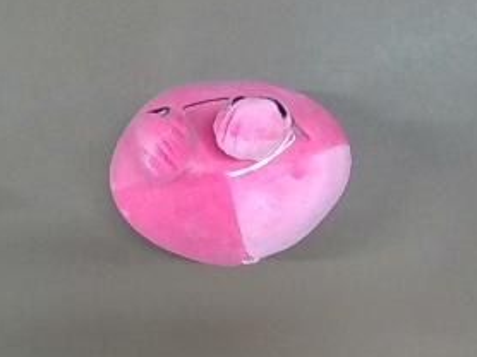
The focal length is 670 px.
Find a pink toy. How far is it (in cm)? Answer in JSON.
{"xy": [229, 172], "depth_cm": 46.3}
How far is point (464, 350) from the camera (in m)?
0.64
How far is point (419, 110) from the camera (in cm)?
59.8
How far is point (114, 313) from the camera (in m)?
0.64
